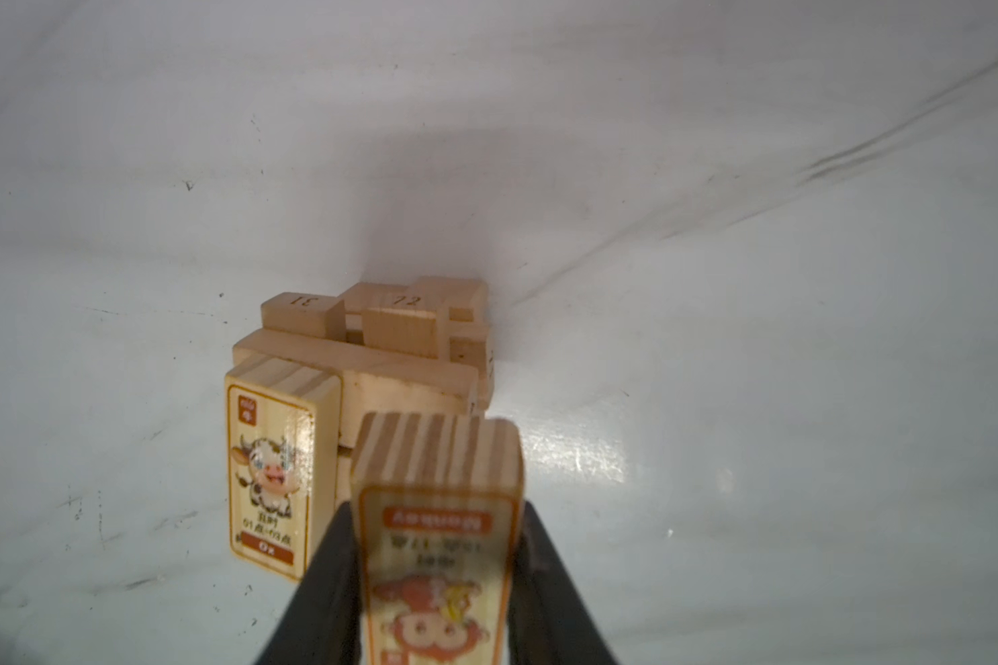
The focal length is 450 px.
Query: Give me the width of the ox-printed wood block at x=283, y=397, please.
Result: 31 mm or so.
